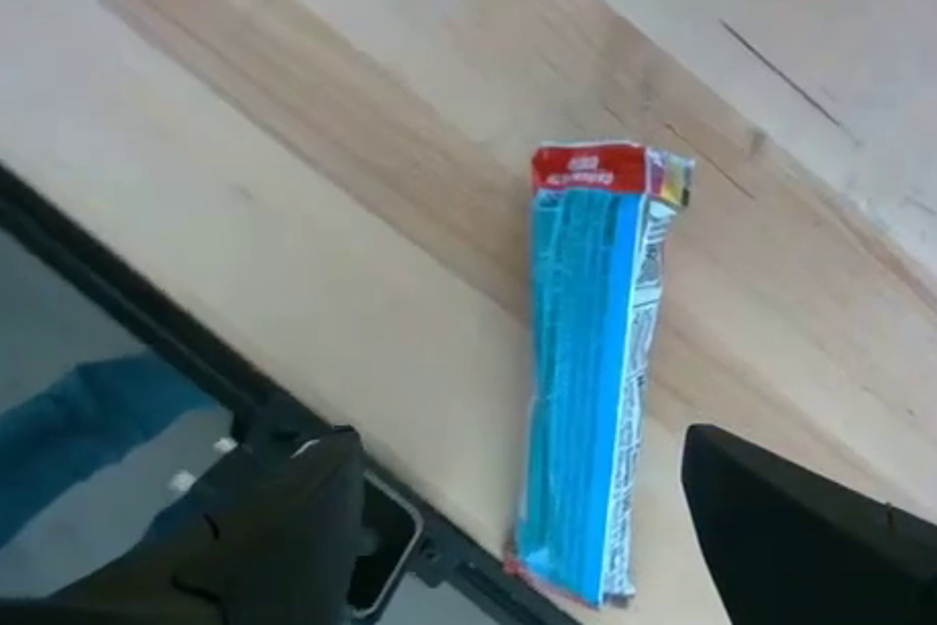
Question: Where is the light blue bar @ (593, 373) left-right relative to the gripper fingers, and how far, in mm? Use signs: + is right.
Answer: 17

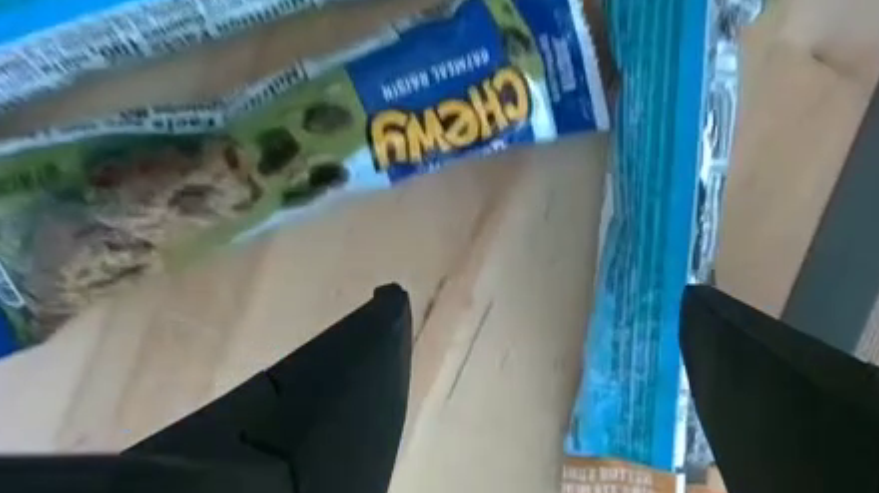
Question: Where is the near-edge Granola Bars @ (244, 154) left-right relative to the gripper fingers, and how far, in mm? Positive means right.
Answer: -56

